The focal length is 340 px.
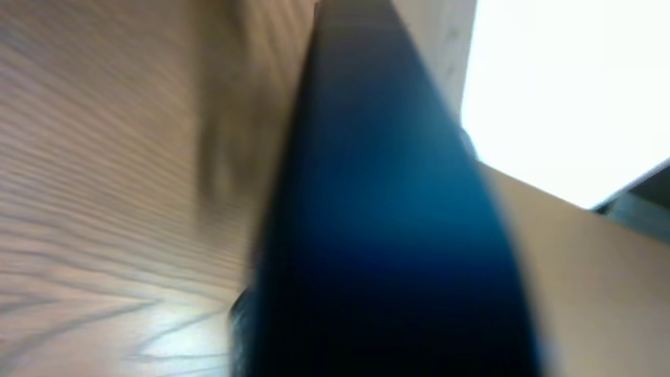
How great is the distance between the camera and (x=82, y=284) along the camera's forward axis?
194 millimetres

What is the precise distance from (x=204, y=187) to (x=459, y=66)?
529 millimetres

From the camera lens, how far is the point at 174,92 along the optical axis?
18.1 centimetres

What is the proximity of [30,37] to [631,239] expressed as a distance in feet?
3.465

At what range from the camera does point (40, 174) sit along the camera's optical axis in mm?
148

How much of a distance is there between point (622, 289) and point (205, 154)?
37.04 inches

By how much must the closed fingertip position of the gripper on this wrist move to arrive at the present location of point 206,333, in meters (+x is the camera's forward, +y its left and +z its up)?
(0.249, 0.132, -0.113)

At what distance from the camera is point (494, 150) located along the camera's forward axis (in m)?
0.856

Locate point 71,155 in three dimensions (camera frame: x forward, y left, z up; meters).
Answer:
(0.155, 0.122, 0.015)

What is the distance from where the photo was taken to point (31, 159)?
0.143 meters

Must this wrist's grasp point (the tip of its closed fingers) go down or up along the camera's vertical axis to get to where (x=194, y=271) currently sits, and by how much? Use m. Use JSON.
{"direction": "down", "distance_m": 0.033}

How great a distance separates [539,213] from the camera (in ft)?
2.854

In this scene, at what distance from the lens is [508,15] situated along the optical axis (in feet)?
1.636

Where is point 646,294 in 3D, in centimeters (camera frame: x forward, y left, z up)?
(74.5, -68.3, -23.4)

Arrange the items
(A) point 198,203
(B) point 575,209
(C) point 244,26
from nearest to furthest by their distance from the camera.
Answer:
(C) point 244,26 → (A) point 198,203 → (B) point 575,209

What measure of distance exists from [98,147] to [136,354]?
0.622 feet

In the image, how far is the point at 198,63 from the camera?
18.4 cm

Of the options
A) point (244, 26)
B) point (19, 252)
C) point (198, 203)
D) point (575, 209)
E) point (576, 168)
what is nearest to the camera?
point (19, 252)

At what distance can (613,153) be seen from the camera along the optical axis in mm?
625

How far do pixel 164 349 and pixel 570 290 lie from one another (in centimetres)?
86.1

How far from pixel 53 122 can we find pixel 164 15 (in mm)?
68

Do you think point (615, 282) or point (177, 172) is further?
point (615, 282)

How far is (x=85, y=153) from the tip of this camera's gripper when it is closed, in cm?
14.4

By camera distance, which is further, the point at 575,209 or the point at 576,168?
the point at 575,209

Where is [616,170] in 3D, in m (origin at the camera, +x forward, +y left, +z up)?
(0.663, -0.548, 0.037)

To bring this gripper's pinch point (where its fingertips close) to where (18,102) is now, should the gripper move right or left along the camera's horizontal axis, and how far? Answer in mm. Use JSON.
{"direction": "left", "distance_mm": 122}

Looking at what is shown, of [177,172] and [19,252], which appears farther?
[177,172]
